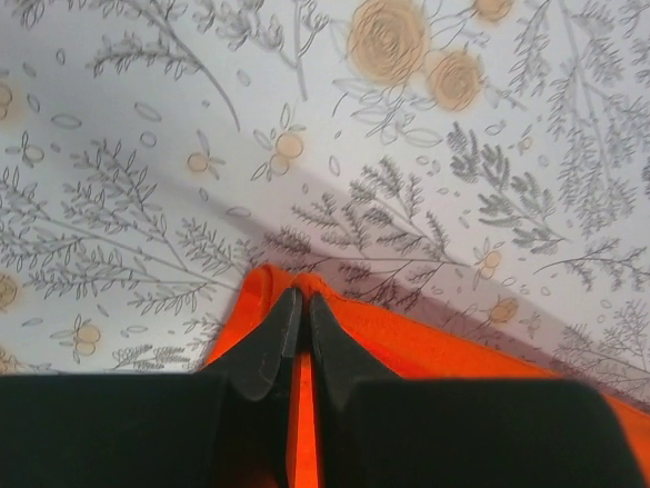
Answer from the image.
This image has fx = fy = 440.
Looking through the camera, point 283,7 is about 0.182 m away.
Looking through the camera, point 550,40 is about 0.223 m away.
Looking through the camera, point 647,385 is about 0.342 m away.
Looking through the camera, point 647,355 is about 0.330 m away.
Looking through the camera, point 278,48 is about 0.186 m away.
